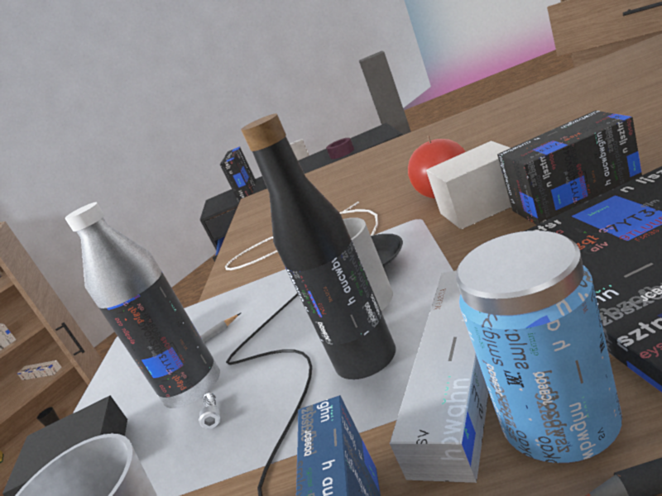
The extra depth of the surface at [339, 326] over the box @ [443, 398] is 3.4 inches.
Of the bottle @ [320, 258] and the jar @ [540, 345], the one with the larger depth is the bottle.
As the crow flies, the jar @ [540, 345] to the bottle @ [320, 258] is 7.3 inches.
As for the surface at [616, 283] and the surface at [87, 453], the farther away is the surface at [616, 283].
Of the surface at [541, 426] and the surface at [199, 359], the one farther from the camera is the surface at [199, 359].
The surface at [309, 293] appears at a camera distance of 17.1 inches.
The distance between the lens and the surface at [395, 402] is 16.7 inches.
